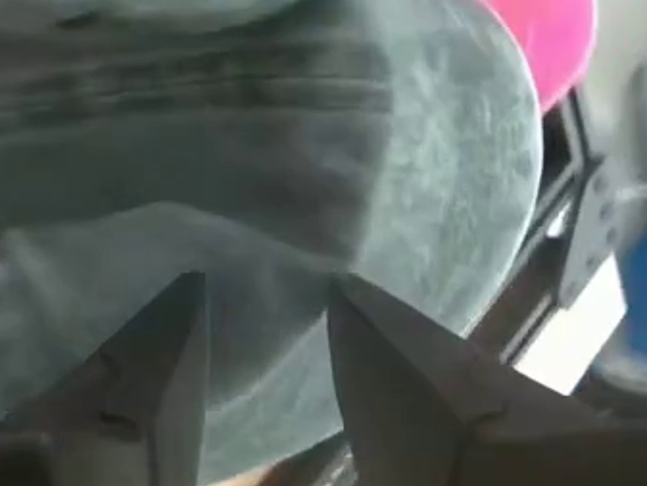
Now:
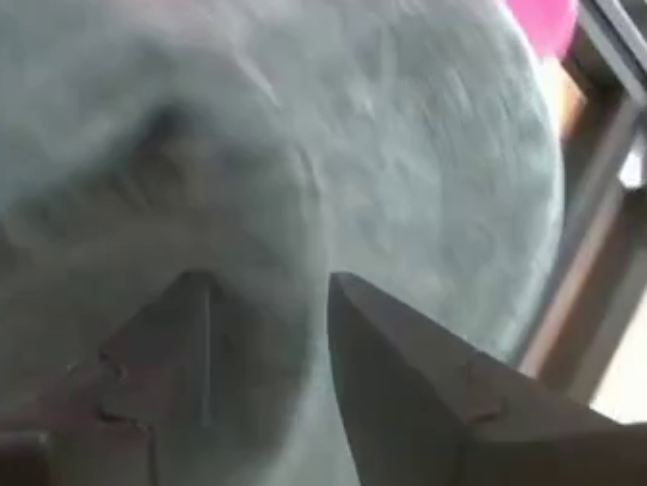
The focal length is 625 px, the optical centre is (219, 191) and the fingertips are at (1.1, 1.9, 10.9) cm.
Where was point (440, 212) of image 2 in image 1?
[449, 194]
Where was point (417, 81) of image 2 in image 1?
[460, 89]
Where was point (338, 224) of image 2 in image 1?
[388, 171]
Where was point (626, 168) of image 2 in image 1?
[554, 221]
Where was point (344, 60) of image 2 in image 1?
[417, 46]
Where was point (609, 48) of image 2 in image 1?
[570, 123]
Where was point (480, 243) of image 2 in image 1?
[467, 241]
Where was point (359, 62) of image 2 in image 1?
[426, 53]
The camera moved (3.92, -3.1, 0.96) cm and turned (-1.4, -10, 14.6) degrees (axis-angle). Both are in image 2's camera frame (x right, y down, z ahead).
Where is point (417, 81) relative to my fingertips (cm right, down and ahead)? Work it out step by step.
Match in image 1: (460, 89)
Lens distortion: small
Corrected for the turn = (460, 89) rotated by (1.4, 10, -14.6) degrees = (556, -13)
Shift in x = 556 - 417 = 139 px
Pixels from centre = 556 - 219 = 337 px
Depth = (focal length · move right - pixels from centre · move ahead) / shift = (625 · 3.92 - 337 · 0.96) / 139 = (2450 - 323.52) / 139 = 2126.48 / 139 = 15.3 cm
Right of the camera = (x - centre x) · depth / focal length = (417 - 219) · 15.3 / 625 = 4.8 cm
Down from the camera = (y - centre y) · depth / focal length = (81 - 191) · 15.3 / 625 = -2.7 cm
From the fingertips = (right, down, depth) - fingertips = (4.8, -2.7, 15.3) - (1.1, 1.9, 10.9) = (3.7, -4.6, 4.4) cm
Is that point where the fingertips would close? no
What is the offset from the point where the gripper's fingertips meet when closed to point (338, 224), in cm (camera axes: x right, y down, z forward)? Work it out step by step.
Match in image 1: (388, 171)
Lens distortion: small
Corrected for the turn = (388, 171) rotated by (1.4, 10, -14.6) degrees = (498, 95)
Shift in x = 498 - 338 = 160 px
Pixels from centre = 498 - 219 = 279 px
Depth = (focal length · move right - pixels from centre · move ahead) / shift = (625 · 3.92 - 279 · 0.96) / 160 = (2450 - 267.84) / 160 = 2182.16 / 160 = 13.6 cm
Right of the camera = (x - centre x) · depth / focal length = (338 - 219) · 13.6 / 625 = 2.6 cm
Down from the camera = (y - centre y) · depth / focal length = (224 - 191) · 13.6 / 625 = 0.7 cm
From the fingertips = (right, down, depth) - fingertips = (2.6, 0.7, 13.6) - (1.1, 1.9, 10.9) = (1.5, -1.2, 2.7) cm
Is that point where the fingertips would close? no
